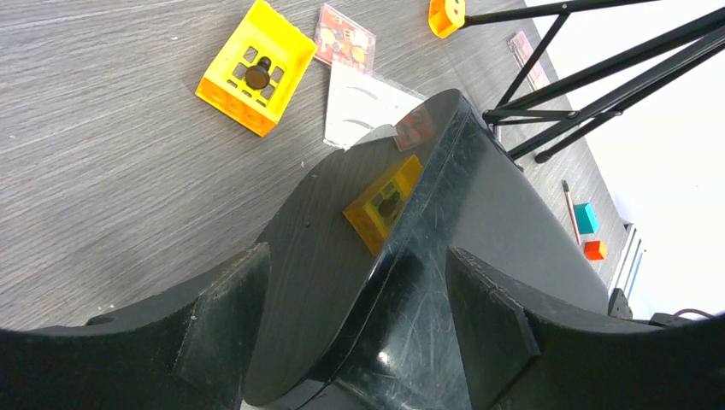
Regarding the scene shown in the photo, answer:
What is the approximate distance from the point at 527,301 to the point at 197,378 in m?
0.079

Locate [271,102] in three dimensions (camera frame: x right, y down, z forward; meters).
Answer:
(-0.082, -0.095, 0.333)

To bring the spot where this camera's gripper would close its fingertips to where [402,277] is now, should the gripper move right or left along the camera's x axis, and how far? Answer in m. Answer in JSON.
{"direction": "right", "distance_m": 0.018}

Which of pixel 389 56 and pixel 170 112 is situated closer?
pixel 170 112

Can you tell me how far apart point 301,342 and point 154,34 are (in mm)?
280

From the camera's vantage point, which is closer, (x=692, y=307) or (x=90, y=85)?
(x=90, y=85)

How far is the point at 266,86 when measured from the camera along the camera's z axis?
1.105ft

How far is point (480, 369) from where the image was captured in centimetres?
10.6

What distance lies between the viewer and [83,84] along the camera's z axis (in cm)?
25.4

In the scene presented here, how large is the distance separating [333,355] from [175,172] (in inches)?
8.63

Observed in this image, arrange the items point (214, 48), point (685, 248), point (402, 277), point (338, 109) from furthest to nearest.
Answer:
1. point (685, 248)
2. point (338, 109)
3. point (214, 48)
4. point (402, 277)

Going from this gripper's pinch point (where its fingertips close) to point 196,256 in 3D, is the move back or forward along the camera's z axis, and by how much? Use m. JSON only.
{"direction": "forward", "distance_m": 0.128}

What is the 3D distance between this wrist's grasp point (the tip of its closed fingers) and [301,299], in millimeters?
31

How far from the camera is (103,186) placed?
0.250 m

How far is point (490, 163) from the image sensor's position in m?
0.200

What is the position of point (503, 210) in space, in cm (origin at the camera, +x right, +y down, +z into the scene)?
(7.6, 0.2, 19.8)

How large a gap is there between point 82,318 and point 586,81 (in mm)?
526

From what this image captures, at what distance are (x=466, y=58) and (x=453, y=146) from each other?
434mm

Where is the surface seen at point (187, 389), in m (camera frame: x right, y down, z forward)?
(-0.038, 0.040, 0.079)

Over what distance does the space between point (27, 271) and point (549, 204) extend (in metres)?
0.656

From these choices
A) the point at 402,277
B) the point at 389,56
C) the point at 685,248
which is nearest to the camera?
the point at 402,277

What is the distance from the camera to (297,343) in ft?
0.444

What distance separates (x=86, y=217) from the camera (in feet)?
0.793

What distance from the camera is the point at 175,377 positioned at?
74mm

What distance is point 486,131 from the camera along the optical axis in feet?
0.674

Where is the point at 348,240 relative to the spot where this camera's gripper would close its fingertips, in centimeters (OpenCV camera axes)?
(-0.4, -0.3, 1.3)
